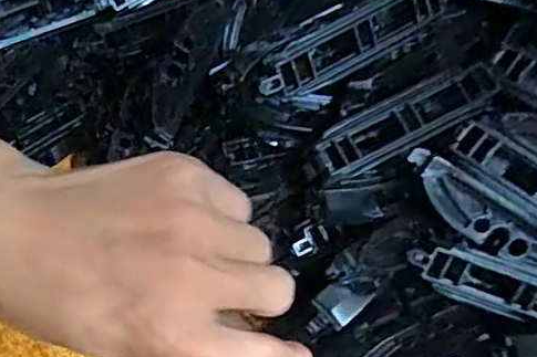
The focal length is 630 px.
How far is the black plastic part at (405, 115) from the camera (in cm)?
23.3
